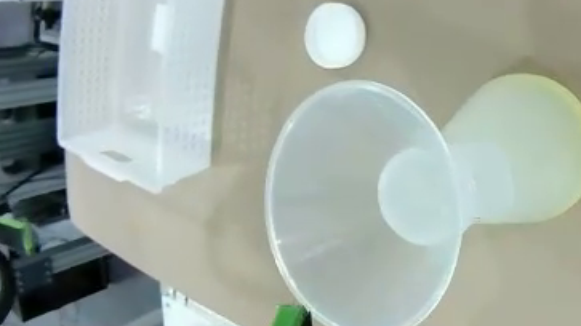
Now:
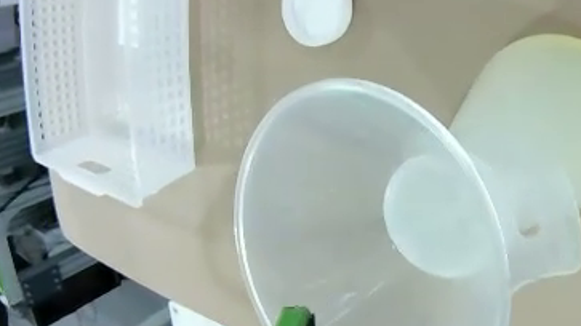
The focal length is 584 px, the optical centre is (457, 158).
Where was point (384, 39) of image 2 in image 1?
[390, 67]
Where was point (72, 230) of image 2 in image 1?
[81, 217]
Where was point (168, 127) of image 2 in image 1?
[192, 126]
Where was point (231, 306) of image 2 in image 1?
[227, 295]
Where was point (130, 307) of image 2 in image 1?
[113, 311]
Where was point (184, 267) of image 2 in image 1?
[188, 257]
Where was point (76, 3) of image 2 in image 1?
[114, 7]
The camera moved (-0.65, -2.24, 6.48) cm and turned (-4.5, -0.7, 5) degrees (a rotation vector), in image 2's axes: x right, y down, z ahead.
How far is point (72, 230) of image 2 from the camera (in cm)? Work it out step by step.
Match in image 1: (81, 217)
Lens distortion: too large to triangulate
Estimated depth ≈ 64.2 cm
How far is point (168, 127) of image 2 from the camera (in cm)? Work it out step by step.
Match in image 1: (192, 126)
Lens distortion: too large to triangulate
Estimated depth ≈ 45.0 cm
